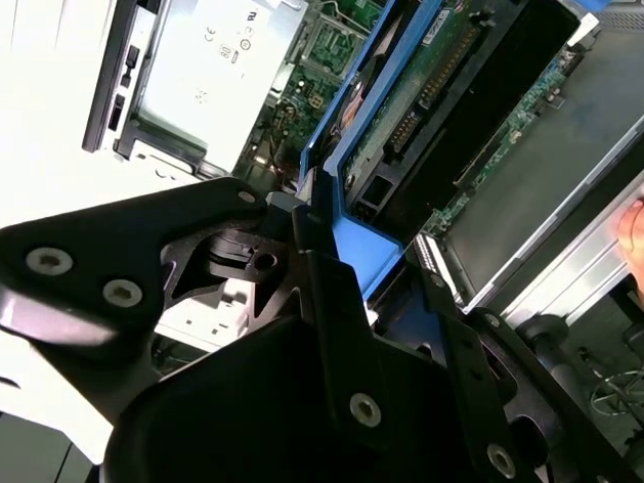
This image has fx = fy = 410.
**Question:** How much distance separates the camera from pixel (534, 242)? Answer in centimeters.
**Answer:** 32.3 centimetres

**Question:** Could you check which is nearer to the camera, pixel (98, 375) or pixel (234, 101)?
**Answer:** pixel (98, 375)

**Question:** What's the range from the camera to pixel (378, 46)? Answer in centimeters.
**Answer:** 20.1 centimetres

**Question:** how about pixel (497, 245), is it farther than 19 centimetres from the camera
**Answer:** yes

